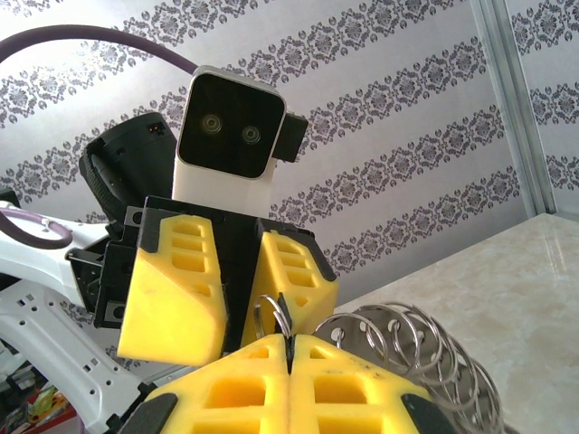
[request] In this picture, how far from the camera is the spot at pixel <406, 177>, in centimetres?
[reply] 72.4
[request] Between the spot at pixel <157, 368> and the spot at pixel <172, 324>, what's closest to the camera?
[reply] spot at pixel <172, 324>
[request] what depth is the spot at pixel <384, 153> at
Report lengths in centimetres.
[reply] 70.8
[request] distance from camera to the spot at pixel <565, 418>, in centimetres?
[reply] 35.0
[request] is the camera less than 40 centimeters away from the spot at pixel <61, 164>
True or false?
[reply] false
